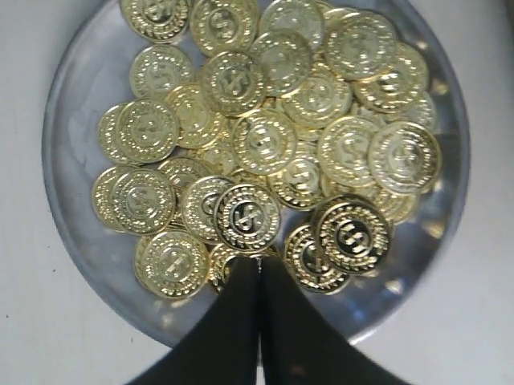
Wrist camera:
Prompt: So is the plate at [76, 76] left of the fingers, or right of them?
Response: left

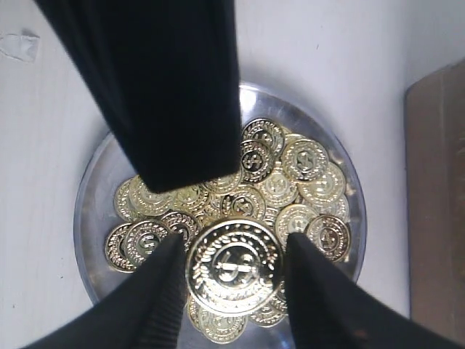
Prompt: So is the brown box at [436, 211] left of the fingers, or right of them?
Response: right

